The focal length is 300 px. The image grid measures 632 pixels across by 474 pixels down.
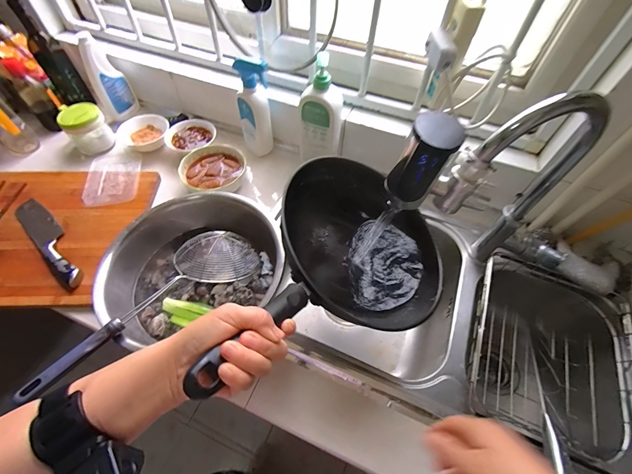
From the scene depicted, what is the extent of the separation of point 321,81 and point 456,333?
0.55 metres

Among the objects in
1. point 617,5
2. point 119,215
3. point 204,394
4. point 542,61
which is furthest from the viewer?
point 119,215

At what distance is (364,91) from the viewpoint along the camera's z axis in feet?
2.27

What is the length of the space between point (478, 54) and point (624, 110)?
24.1cm

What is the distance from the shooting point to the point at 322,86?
60.0 centimetres

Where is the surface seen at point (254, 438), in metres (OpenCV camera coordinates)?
(-0.221, 0.722, 1.064)

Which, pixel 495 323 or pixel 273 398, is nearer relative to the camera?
pixel 273 398

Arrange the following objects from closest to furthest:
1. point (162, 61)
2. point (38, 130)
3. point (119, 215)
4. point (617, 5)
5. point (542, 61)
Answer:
point (617, 5) < point (542, 61) < point (119, 215) < point (162, 61) < point (38, 130)

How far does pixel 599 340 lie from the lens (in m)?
0.55

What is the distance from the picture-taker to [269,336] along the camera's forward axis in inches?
10.39

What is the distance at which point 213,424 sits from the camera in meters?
1.10

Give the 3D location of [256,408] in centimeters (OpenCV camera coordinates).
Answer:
(-9.3, 27.0, 46.8)

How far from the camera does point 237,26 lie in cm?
76.0

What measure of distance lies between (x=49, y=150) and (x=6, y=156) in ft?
0.36

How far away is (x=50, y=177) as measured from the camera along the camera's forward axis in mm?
723

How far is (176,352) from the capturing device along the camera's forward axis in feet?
0.82

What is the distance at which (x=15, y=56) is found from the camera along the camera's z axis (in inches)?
31.49

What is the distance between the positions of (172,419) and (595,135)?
1416 millimetres

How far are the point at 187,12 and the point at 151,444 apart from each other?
4.686 ft

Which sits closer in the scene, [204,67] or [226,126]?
[204,67]

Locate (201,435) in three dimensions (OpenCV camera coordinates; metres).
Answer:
(-0.418, 0.729, 1.088)

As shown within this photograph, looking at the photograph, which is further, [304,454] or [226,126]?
[304,454]

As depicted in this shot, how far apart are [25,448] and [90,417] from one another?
4.2 cm
